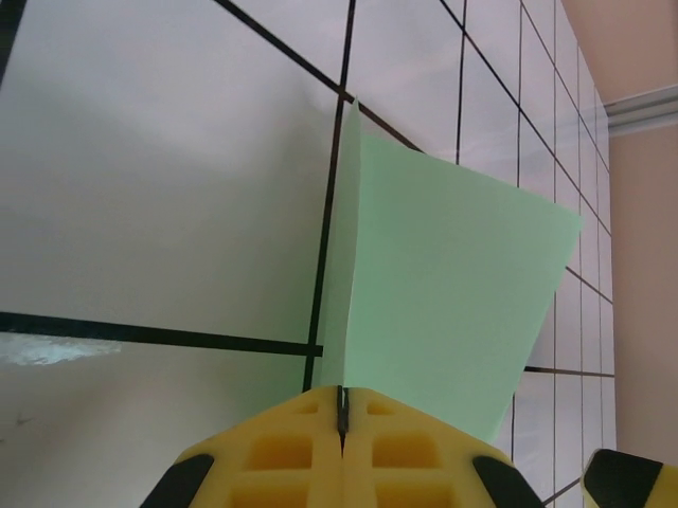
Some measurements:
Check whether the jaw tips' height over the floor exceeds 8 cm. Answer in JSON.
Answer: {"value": false}
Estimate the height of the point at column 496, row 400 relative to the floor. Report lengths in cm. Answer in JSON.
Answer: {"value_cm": 1.5}
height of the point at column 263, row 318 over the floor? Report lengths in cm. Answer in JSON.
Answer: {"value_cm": 0.0}
